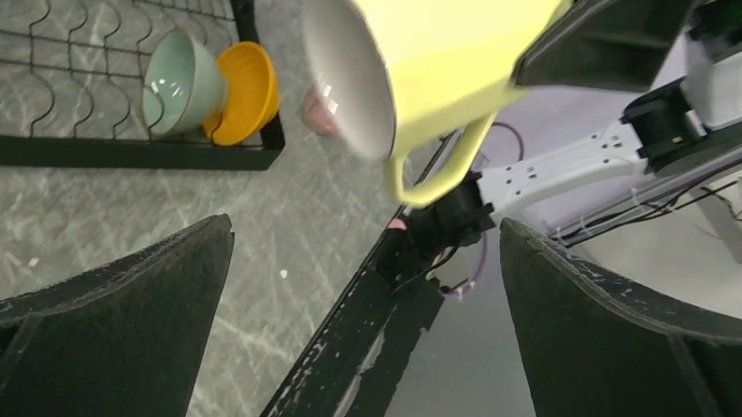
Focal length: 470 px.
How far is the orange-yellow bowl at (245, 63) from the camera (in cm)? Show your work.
Actual size: about 12.2 cm
Opposite edges: (234, 143), (257, 44)
Size in the image = sqrt((257 - 234)^2 + (143 - 44)^2) = 102 px
Distance from the camera = focal length * actual size / size in the image = 470 * 12.2 / 102 = 56.2 cm
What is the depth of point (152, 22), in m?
0.616
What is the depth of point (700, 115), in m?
0.495
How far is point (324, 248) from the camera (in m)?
0.605
